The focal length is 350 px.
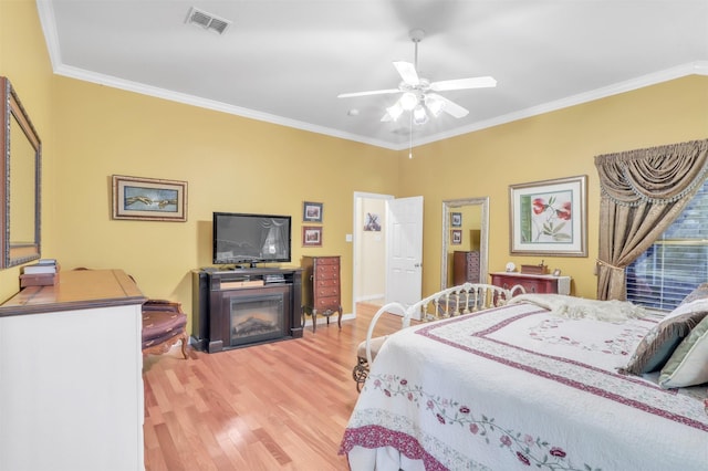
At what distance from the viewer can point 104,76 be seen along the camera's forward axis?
353 cm

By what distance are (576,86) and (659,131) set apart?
2.83 ft

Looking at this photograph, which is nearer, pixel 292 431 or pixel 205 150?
pixel 292 431

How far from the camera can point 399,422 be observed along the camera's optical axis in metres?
1.62

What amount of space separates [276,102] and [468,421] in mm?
3880

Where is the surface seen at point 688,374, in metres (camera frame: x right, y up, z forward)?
(1.17, -0.48, 1.22)

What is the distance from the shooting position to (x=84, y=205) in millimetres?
3482

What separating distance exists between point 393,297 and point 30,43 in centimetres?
501

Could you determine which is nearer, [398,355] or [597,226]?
[398,355]

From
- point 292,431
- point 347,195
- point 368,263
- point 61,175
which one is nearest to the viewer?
point 292,431

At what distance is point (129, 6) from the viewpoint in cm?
245

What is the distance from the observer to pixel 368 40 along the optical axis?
9.18ft

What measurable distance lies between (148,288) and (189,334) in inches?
28.6

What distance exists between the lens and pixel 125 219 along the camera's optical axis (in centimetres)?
367

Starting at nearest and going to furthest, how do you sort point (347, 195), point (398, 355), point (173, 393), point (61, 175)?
point (398, 355) < point (173, 393) < point (61, 175) < point (347, 195)

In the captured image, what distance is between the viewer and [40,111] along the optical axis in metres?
2.60

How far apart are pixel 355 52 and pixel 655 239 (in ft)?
10.5

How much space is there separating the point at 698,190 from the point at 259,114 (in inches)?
184

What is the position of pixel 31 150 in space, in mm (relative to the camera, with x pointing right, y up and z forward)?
(-1933, 507, 2090)

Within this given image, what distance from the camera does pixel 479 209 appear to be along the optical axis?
4805mm

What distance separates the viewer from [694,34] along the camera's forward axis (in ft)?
8.77

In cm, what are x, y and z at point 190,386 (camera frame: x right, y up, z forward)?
(-139, -129, 298)

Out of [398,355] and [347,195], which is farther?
[347,195]
